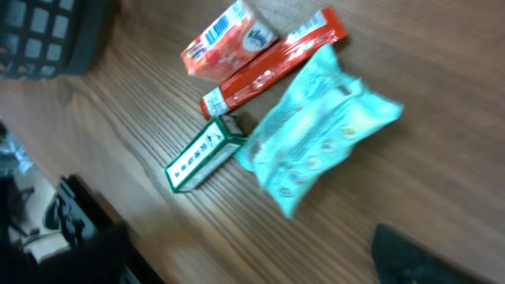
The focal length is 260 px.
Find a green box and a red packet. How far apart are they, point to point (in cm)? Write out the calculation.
Green box: pixel (219, 139), depth ≈ 24.0 cm
Red packet: pixel (321, 31), depth ≈ 21.2 cm
Difference in the image plane ≈ 12.6 cm
Depth difference = 24.0 − 21.2 = 2.8 cm
Straight-line distance = √(difference in the image plane² + depth difference²) = √(12.6² + 2.8²) = 12.9 cm
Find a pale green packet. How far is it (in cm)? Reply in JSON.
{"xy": [328, 113], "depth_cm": 18.8}
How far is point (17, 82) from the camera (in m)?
0.48
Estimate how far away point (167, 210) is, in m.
0.31
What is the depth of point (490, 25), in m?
0.17
